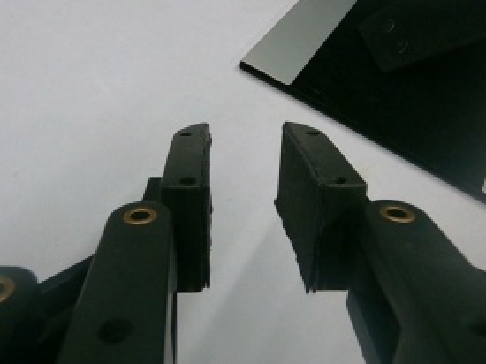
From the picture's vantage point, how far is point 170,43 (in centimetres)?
20.5

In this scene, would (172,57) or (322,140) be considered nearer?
(322,140)

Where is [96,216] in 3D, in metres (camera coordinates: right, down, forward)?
(-0.058, 0.014, 0.149)

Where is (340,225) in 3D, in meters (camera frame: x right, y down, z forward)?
(0.021, 0.009, 0.084)

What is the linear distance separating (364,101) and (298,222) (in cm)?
12.6

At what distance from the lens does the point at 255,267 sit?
149mm

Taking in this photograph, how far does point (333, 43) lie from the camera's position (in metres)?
0.222

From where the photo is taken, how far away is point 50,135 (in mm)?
163

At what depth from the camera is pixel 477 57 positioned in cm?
23.8

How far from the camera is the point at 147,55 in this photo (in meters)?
0.197

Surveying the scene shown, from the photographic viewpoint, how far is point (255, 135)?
182mm

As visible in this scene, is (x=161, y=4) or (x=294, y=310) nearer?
(x=294, y=310)

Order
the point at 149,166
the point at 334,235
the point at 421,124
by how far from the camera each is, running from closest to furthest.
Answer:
1. the point at 334,235
2. the point at 149,166
3. the point at 421,124

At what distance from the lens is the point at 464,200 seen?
0.183 meters

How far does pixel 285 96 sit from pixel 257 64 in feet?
0.079

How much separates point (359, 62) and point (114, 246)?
7.46 inches
